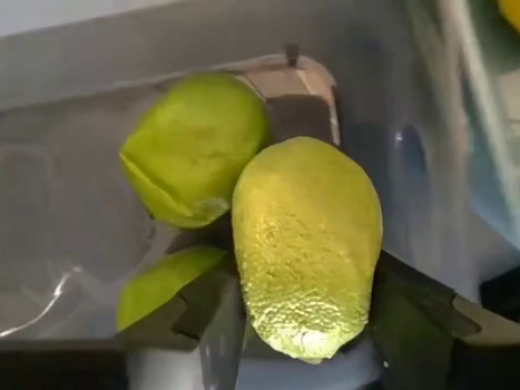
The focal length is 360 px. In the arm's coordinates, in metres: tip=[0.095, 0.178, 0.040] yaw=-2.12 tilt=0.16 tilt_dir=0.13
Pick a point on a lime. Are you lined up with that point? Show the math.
Lime: at (307, 245)
Spot straight below the gripper: (308, 262)
Gap right in the image ≈ 0.000 m
Gap up in the image ≈ 0.014 m
Image right, in the arm's axes = (cos(yaw), sin(yaw)) = (cos(-2.12), sin(-2.12)) = (-0.522, -0.853)
Image up, in the arm's axes = (-sin(yaw), cos(yaw)) = (0.853, -0.522)
Move = gap right × image right + gap up × image up = 0.000 × (-0.522, -0.853) + 0.014 × (0.853, -0.522) = (0.012, -0.007) m
Goal = tip + move = (0.095, 0.178) + (0.012, -0.007) = (0.107, 0.171) m
Length of the move = √(0.012² + (-0.007)²) = 0.014 m
Lined up (within 0.02 m)? 0.014 < 0.02, so yes
